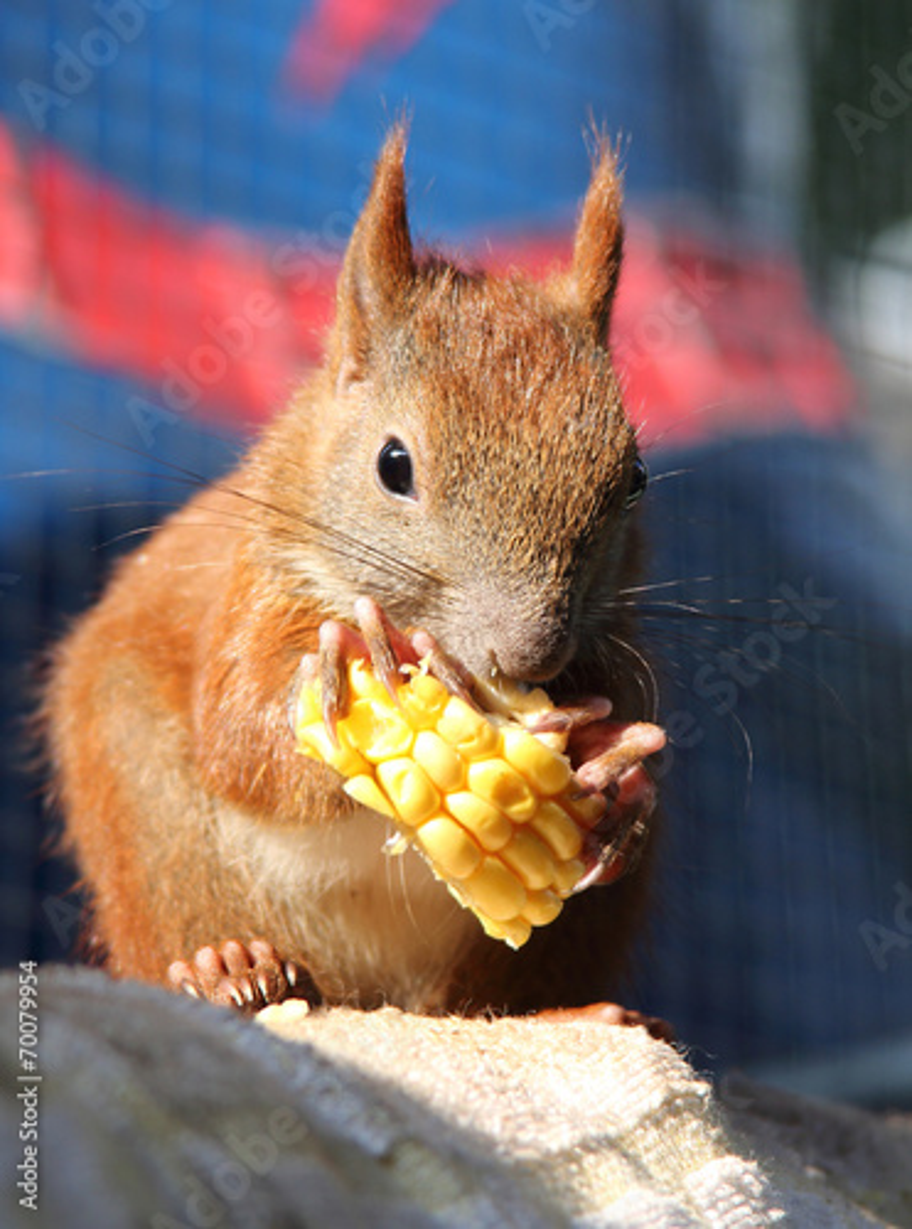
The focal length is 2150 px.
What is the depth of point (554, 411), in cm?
30.4
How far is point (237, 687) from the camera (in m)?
0.319
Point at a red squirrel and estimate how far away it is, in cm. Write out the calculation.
Position in the image: (384, 569)
Opposite edges: (215, 996), (598, 148)
Apparent size = √((598 − 215)² + (996 − 148)²) = 930 px
Actual size ≈ 14.0 cm
Depth = focal length × actual size / apparent size = 2150 × 14.0 / 930 = 32.4 cm
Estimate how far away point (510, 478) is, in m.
0.298
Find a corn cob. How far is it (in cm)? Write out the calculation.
Position in the image: (463, 790)
Opposite edges: (308, 684), (576, 883)
Apparent size = √((576 − 308)² + (883 − 684)²) = 334 px
Actual size ≈ 4.3 cm
Depth = focal length × actual size / apparent size = 2150 × 4.3 / 334 = 27.7 cm
